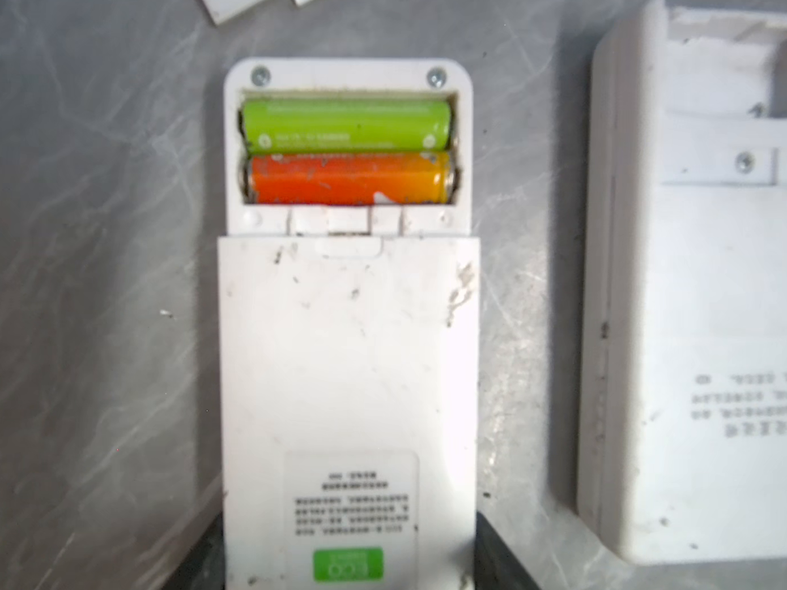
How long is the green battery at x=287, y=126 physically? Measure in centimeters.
Somewhere around 4 centimeters.
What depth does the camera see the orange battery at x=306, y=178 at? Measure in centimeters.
The depth is 8 centimeters.
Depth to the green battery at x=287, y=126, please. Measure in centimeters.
About 8 centimeters.
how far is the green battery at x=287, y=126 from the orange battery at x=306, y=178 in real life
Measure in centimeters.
Around 1 centimeter, point to point.
